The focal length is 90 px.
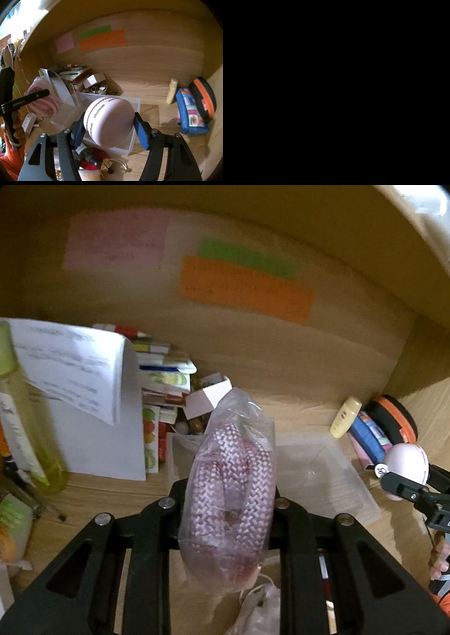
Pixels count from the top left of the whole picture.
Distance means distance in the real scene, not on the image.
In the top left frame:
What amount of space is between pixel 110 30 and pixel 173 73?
0.281 metres

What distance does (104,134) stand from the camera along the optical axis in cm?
7.6

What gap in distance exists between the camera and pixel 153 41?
223mm

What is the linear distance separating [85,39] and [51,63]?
302 millimetres

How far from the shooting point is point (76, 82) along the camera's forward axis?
0.325 m

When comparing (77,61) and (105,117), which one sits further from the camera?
(77,61)

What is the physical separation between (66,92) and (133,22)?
0.388 m

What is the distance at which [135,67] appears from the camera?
0.309 m

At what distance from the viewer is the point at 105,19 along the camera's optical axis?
0.227 meters

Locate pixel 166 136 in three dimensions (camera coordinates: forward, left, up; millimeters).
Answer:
(64, -56, -44)

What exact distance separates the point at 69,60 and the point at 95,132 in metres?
0.435

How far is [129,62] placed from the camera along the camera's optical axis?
30.6cm

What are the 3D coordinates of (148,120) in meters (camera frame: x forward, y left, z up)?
(0.255, -0.126, -0.092)

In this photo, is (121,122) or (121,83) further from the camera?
(121,83)

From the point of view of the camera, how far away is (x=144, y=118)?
26.5cm

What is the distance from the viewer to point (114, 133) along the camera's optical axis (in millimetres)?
87

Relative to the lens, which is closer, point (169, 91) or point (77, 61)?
point (169, 91)

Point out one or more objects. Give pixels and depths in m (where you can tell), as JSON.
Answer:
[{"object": "counter", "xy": [151, 89], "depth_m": 0.332}, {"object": "clear bin", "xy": [133, 103]}]
